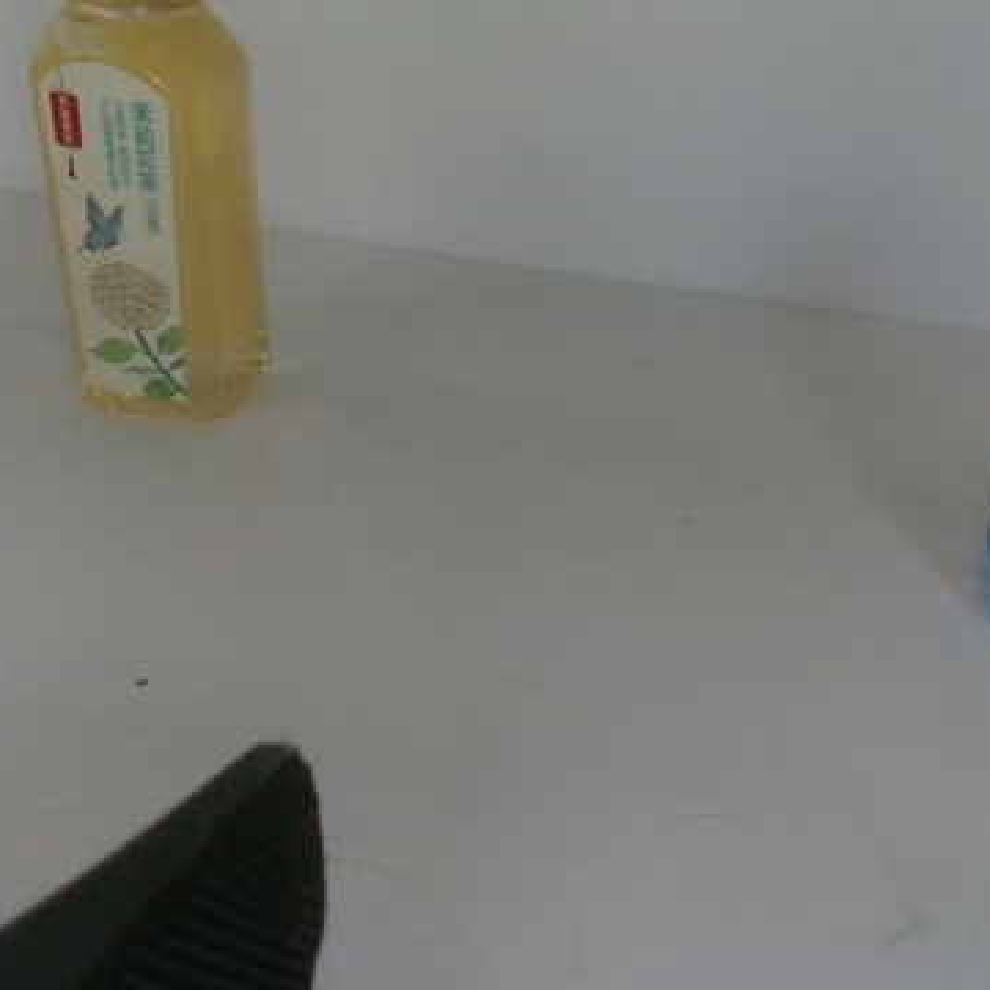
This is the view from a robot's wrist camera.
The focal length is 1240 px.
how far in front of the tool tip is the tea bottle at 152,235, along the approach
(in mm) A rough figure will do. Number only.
323
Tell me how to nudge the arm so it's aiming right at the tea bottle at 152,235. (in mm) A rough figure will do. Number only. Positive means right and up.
[-169, +8]
